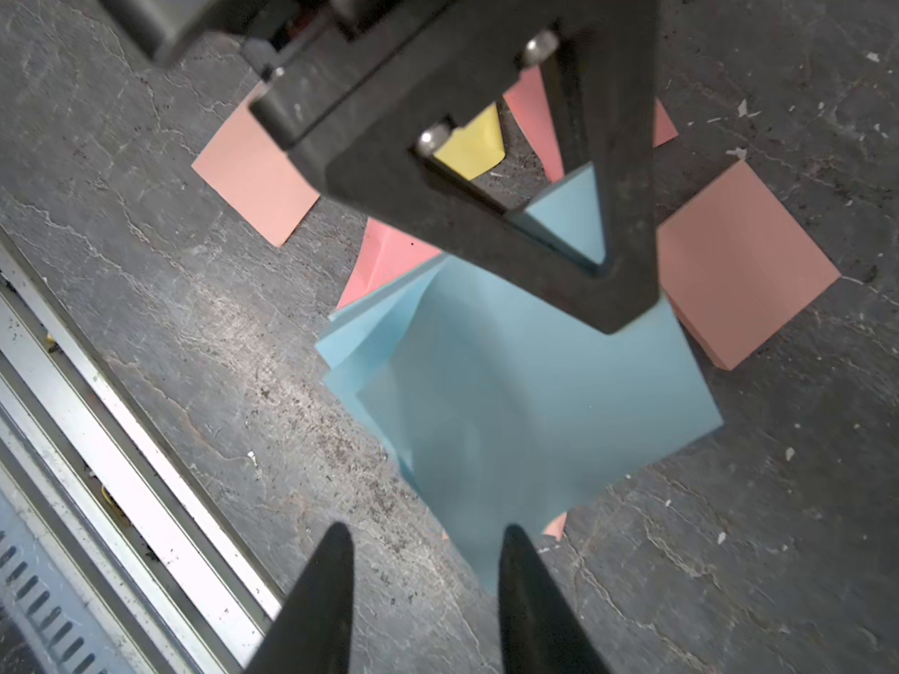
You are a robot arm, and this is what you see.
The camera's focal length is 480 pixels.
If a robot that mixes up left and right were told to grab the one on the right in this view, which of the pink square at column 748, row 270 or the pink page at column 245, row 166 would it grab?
the pink page
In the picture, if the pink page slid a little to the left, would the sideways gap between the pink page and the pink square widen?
yes
